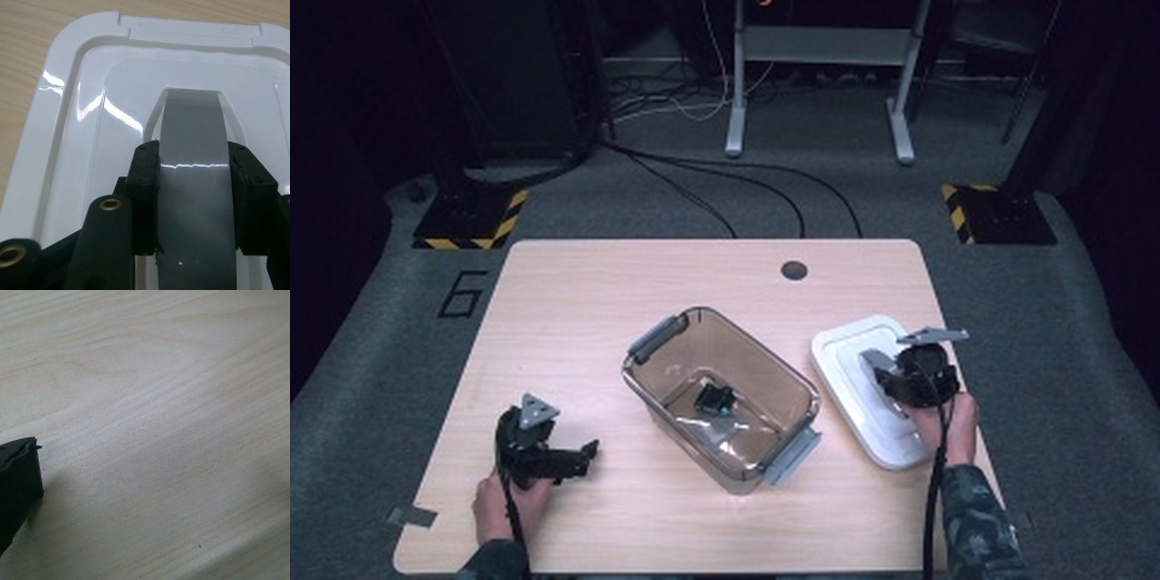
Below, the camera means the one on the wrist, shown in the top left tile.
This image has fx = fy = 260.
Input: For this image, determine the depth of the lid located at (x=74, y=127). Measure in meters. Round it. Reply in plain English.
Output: Roughly 0.15 m from the viewpoint.
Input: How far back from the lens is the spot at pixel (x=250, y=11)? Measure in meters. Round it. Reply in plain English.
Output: It's 0.22 m away.
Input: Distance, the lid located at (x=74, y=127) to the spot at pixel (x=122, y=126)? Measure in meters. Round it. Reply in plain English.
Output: Looks like 0.03 m.
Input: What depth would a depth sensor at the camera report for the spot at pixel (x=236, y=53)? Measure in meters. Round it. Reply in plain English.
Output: Roughly 0.17 m from the viewpoint.
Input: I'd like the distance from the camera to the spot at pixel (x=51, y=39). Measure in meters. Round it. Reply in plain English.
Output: Close to 0.22 m.
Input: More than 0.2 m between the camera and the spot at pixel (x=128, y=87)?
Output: No
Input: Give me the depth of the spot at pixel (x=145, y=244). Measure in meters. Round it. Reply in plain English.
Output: Somewhere near 0.08 m.
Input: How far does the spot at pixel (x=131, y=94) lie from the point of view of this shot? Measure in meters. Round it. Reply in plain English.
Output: The depth is 0.16 m.
